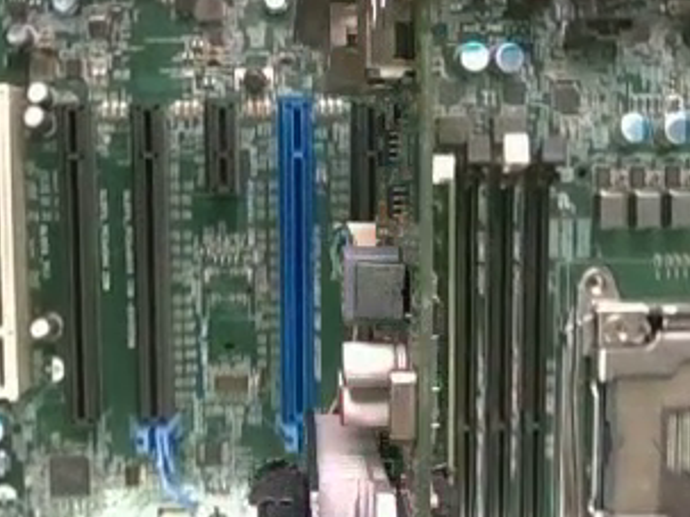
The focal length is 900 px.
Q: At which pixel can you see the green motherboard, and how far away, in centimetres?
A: (x=187, y=135), 25.1 cm
